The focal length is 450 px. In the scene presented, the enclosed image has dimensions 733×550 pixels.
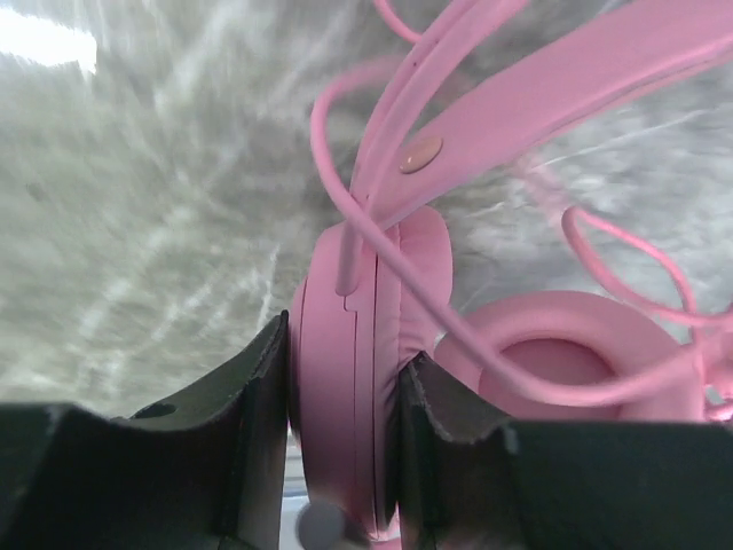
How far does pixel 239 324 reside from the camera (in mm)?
226

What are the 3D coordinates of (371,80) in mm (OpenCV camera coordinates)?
(2, -73, 166)

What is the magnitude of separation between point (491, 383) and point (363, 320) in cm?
9.8

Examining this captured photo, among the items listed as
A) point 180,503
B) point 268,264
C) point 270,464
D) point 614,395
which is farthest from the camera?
point 268,264

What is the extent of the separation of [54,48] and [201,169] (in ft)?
0.182

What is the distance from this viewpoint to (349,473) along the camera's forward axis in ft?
0.377

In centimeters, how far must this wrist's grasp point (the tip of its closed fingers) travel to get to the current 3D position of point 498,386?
8.0

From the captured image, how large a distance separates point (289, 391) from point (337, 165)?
3.90 inches

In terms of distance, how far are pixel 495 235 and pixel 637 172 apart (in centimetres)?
7.9

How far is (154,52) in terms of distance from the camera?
143 millimetres

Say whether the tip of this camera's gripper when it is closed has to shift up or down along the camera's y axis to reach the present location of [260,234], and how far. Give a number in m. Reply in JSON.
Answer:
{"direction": "up", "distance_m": 0.037}

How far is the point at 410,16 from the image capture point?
0.155 metres

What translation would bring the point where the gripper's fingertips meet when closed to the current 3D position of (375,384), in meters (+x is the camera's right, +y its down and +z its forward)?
(0.008, 0.009, -0.036)

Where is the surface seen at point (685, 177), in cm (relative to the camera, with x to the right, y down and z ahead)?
(17.3, -5.4, 23.9)

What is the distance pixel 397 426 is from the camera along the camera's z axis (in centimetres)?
11.5

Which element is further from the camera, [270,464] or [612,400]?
[612,400]

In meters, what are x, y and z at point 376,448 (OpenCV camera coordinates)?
(0.003, 0.043, 0.113)

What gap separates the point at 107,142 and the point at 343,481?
0.138 metres

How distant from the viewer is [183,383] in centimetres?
24.3

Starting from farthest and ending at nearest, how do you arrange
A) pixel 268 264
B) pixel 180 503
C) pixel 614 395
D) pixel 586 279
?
pixel 586 279
pixel 268 264
pixel 614 395
pixel 180 503

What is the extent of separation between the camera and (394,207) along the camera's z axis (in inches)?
4.55

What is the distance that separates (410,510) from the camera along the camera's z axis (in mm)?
92

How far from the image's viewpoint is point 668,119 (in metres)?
0.211

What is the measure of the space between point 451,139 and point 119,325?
0.177 meters

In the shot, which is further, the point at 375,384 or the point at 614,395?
the point at 614,395

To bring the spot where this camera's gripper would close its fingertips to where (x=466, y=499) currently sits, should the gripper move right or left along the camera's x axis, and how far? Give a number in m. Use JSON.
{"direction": "right", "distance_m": 0.018}

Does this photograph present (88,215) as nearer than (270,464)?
No
